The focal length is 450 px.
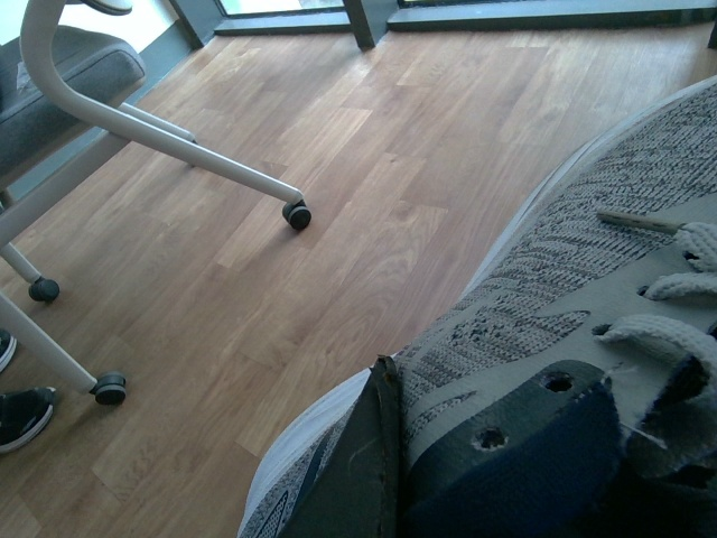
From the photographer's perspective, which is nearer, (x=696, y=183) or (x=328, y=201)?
(x=696, y=183)

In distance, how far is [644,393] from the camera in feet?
0.243

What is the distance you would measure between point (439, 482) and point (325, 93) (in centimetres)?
132.6

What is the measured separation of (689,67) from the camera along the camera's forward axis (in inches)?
33.46

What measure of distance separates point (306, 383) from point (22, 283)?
0.932 meters

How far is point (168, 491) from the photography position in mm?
672

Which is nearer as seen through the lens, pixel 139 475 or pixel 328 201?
pixel 139 475

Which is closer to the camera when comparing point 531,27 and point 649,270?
point 649,270

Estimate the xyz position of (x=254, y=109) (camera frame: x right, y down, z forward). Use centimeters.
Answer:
(-31.2, -50.4, 135.2)

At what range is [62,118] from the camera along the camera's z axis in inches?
23.19

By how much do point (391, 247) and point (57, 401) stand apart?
71.2 centimetres

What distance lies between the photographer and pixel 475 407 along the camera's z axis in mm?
79

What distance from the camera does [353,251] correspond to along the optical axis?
33.11 inches

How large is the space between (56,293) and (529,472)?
4.131 feet

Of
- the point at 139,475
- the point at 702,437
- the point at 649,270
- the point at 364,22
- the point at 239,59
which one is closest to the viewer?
the point at 702,437

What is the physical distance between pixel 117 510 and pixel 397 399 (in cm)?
78.0

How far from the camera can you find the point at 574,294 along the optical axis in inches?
3.81

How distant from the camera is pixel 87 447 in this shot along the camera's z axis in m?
0.773

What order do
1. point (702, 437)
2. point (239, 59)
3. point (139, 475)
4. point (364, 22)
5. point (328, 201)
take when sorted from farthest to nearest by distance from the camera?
point (239, 59), point (364, 22), point (328, 201), point (139, 475), point (702, 437)

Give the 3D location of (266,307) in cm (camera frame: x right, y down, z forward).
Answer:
(-17.0, 5.9, 82.9)

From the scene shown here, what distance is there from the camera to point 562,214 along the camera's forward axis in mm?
128

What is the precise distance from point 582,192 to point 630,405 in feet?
0.257

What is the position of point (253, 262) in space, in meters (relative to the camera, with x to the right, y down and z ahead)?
(-0.213, -0.026, 0.915)
